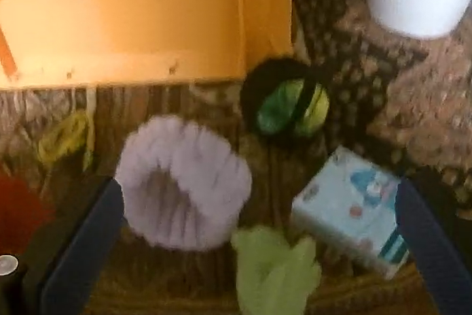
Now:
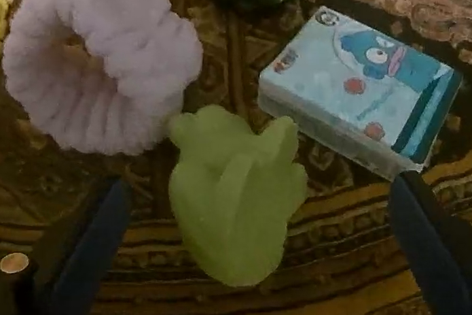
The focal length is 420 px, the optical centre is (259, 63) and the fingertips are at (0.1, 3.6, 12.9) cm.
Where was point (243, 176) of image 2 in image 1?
[281, 277]
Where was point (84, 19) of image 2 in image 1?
[177, 168]
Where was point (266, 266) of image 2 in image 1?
out of view
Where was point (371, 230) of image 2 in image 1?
[363, 305]
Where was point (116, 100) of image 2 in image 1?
[191, 215]
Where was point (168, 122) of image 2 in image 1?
[229, 234]
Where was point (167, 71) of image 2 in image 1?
[230, 200]
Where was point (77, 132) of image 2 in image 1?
[163, 235]
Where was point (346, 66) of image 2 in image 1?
[352, 197]
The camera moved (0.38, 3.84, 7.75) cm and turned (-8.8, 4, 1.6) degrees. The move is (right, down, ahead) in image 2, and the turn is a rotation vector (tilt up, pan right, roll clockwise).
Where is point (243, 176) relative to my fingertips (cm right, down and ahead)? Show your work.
Match in image 1: (281, 277)
Lens distortion: too large to triangulate
Estimated depth ≈ 11.3 cm
Right of the camera = (x - centre x) × depth / focal length = (243 - 259) × 11.3 / 420 = -0.4 cm
Down from the camera = (y - centre y) × depth / focal length = (176 - 63) × 11.3 / 420 = 3.0 cm
From the fingertips = (right, down, depth) - fingertips = (-0.4, 3.0, 11.3) - (0.1, 3.6, 12.9) = (-0.5, -0.6, -1.6) cm
Would closing now pinch that exact spot? yes
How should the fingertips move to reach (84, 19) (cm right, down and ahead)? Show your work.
Match in image 1: (177, 168)
Lens distortion: too large to triangulate
Estimated depth ≈ 13.2 cm
Right of the camera ≈ -5.9 cm
Down from the camera ≈ -1.5 cm
From the fingertips = (right, down, depth) - fingertips = (-5.9, -1.5, 13.2) - (0.1, 3.6, 12.9) = (-6.0, -5.1, 0.3) cm
Would closing now pinch that exact spot? no
